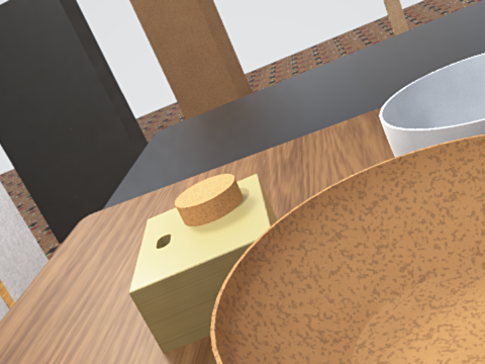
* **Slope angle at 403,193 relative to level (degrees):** 55
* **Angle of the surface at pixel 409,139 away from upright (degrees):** 1
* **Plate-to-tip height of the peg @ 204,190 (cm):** 1.2
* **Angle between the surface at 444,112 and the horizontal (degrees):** 84
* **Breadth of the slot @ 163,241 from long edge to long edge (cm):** 0.9
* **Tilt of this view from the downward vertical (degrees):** 71
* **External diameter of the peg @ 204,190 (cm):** 3.7
